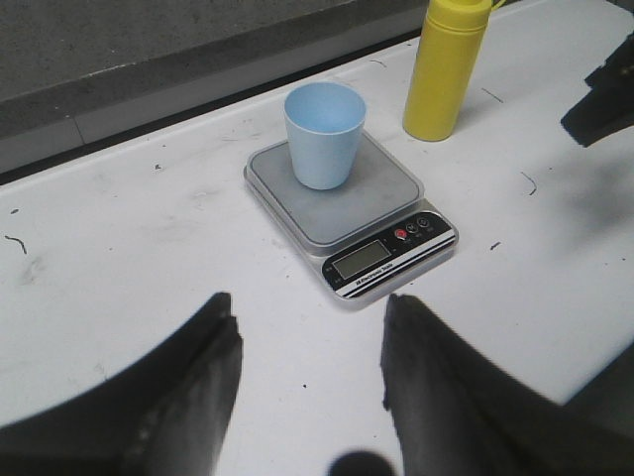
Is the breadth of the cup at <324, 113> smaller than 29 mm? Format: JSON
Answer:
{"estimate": false}
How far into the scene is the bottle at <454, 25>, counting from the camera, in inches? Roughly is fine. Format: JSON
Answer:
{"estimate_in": 19}
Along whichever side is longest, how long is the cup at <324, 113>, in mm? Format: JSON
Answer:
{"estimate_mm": 101}
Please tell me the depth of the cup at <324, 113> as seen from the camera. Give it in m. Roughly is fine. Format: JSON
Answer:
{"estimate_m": 0.46}
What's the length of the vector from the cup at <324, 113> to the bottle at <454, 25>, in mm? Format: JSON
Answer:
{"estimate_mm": 155}
